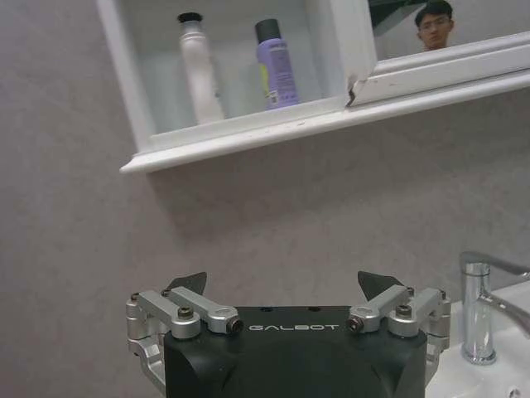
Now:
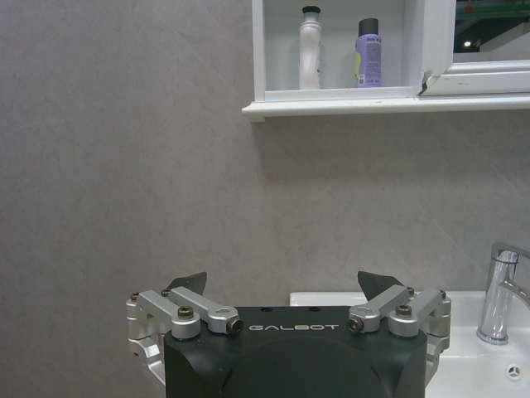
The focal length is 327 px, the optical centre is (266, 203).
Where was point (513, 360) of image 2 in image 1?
[510, 382]
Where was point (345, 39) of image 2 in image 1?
[243, 48]
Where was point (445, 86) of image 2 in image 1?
[375, 91]
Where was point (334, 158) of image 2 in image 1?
[261, 195]
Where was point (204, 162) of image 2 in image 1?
[96, 237]
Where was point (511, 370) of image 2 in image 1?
[511, 394]
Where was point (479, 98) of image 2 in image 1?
[414, 98]
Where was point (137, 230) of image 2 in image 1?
[20, 347]
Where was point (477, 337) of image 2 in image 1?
[464, 360]
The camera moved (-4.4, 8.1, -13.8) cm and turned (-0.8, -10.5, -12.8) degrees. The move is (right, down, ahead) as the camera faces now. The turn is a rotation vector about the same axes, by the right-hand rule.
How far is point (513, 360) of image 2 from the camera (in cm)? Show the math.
Match in image 1: (510, 382)
Lens distortion: small
With the camera's turn undone = (510, 382) rotated by (0.8, 10.5, 12.8) degrees = (559, 469)
Parallax in y = 469 - 360 = 109 px
Pixels from centre = 469 - 203 = 266 px
Depth = (focal length × move down - pixels from centre × move ahead) / parallax = (327 × 8.1 - 266 × (-13.8)) / 109 = (2648.7 - (-3670.8)) / 109 = 6319.5 / 109 = 58.0 cm
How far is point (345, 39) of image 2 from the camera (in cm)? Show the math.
Match in image 1: (243, 48)
Lens distortion: small
With the camera's turn undone = (243, 48) rotated by (0.8, 10.5, 12.8) degrees = (339, 46)
Parallax in y = 46 - 39 = 7 px, too small to triangulate
Estimated depth ≈ 62.9 cm
